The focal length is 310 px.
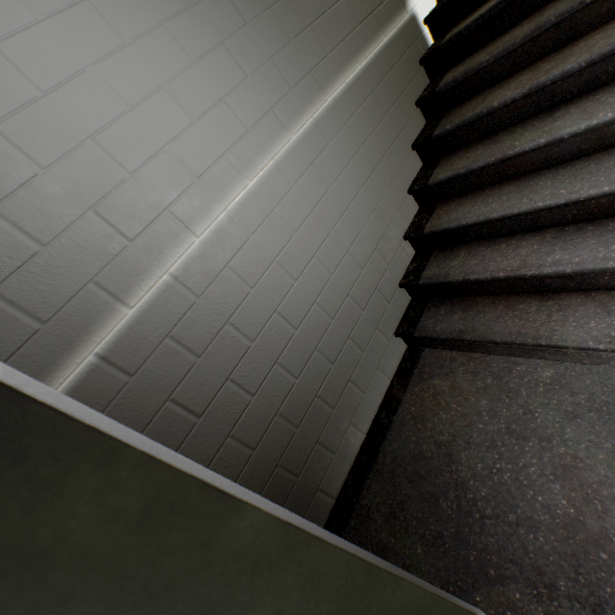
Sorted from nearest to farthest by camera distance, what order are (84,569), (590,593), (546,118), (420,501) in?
1. (84,569)
2. (590,593)
3. (420,501)
4. (546,118)

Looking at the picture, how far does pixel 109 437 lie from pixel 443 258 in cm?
205

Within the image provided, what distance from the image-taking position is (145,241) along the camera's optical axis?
1.22 m

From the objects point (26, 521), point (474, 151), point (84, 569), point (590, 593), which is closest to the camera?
point (26, 521)

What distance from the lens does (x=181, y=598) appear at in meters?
0.50

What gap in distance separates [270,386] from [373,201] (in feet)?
4.42

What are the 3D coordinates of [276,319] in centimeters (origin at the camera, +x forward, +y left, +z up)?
(157, 16, -6)

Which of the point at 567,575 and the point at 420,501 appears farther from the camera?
the point at 420,501

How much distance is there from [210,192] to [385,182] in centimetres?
125

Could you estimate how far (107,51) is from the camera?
116 centimetres

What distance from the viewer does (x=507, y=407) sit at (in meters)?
1.52

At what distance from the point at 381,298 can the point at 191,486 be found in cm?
175

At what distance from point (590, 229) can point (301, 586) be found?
186cm

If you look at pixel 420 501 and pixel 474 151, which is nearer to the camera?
pixel 420 501

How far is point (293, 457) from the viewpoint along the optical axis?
63.9 inches

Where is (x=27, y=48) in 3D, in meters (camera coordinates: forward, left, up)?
(1.02, 0.93, 0.86)

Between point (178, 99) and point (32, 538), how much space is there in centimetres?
150

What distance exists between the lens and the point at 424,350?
209 cm

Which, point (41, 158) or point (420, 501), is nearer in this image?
point (41, 158)

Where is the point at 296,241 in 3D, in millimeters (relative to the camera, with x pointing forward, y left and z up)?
(1653, 59, 354)

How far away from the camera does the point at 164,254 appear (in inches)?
49.8

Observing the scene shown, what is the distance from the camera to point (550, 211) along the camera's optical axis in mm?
1566

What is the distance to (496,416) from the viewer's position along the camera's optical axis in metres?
1.53
